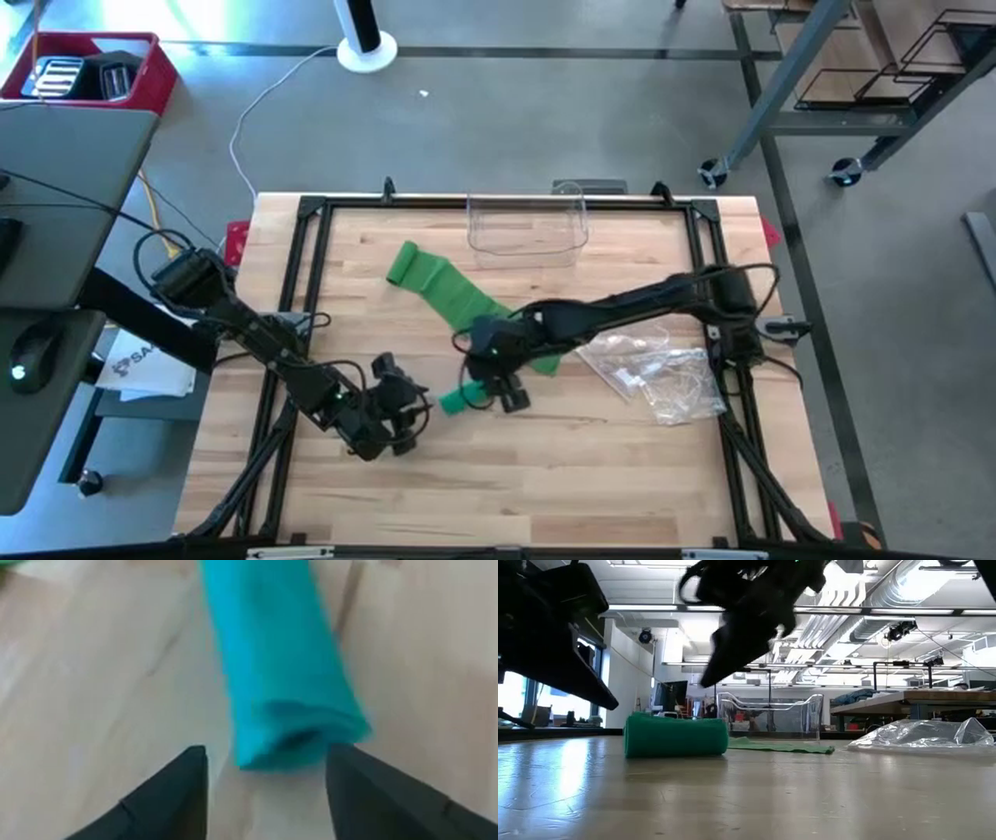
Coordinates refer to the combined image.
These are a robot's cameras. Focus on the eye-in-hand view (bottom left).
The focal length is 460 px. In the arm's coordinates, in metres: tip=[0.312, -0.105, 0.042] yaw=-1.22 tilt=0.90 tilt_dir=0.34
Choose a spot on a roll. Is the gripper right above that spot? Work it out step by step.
Roll: at (281, 729)
Spot straight below the gripper: (250, 821)
Gap right in the image ≈ 0.008 m
Gap up in the image ≈ 0.018 m
Image right, in the arm's axes = (cos(yaw), sin(yaw)) = (cos(-1.22), sin(-1.22)) = (0.344, -0.939)
Image up, in the arm's axes = (-sin(yaw), cos(yaw)) = (0.939, 0.344)
Move = gap right × image right + gap up × image up = 0.008 × (0.344, -0.939) + 0.018 × (0.939, 0.344) = (0.020, -0.001) m
Target = tip + move = (0.312, -0.105) + (0.020, -0.001) = (0.332, -0.106) m
Length of the move = √(0.020² + (-0.001)²) = 0.02002 m
Lined up (within 0.02 m)? 0.02002 ≥ 0.02, so no
